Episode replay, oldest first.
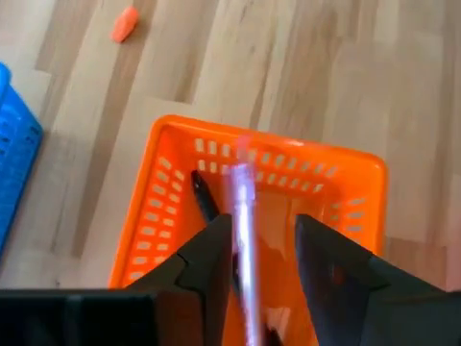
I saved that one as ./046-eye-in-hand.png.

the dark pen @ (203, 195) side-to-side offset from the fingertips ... 0.03 m left
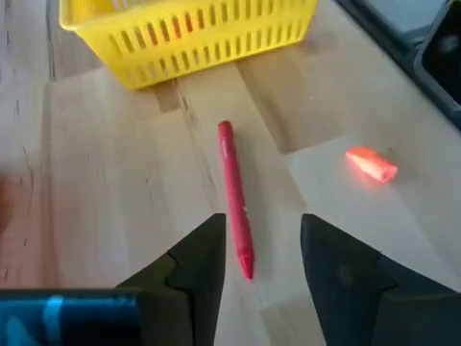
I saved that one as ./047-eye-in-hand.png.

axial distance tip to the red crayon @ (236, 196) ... 0.04 m
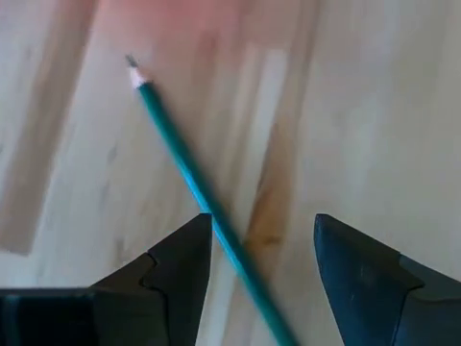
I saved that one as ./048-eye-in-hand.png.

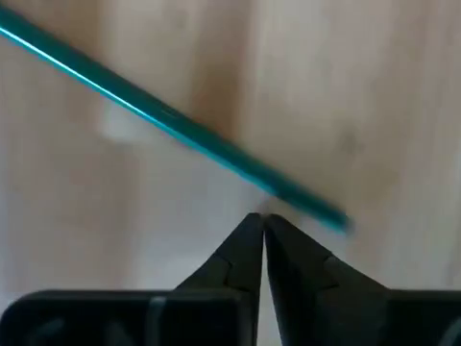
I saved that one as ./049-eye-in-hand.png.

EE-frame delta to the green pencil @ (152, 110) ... 0.04 m left, 0.04 m up, 0.00 m back
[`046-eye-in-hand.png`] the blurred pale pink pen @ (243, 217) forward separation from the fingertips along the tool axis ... 0.06 m
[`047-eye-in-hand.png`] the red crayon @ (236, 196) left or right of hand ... left
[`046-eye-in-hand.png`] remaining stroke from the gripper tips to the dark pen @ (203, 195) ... 0.07 m
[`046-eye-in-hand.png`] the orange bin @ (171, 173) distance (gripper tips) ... 0.08 m
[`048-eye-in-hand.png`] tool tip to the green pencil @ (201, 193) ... 0.04 m
